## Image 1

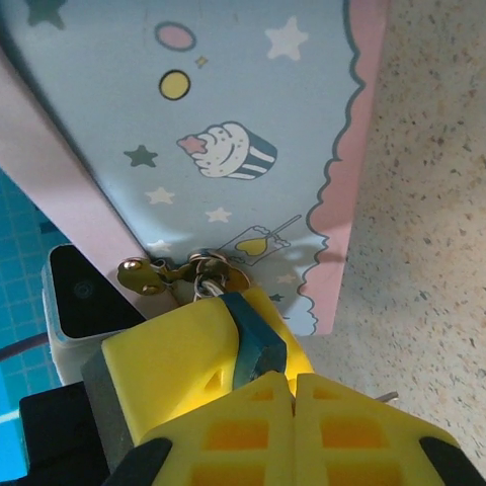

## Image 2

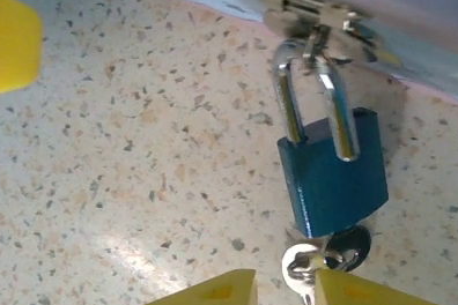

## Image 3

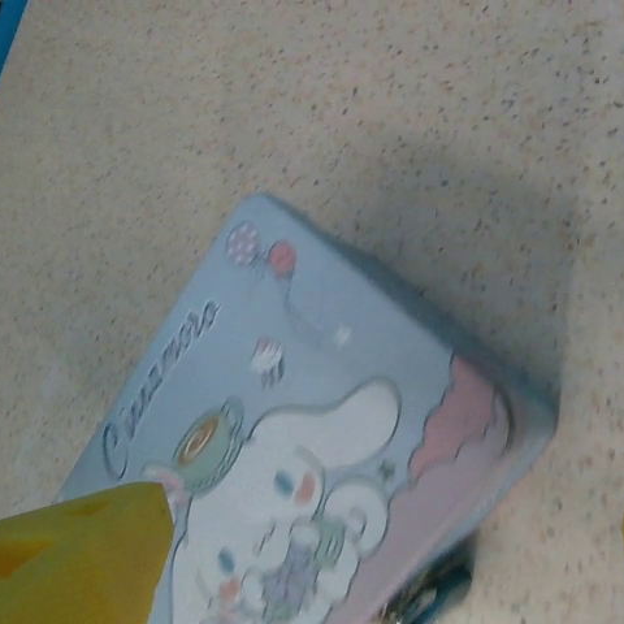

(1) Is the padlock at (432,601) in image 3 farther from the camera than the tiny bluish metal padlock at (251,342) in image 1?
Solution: Yes.
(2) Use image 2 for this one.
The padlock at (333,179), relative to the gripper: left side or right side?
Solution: right
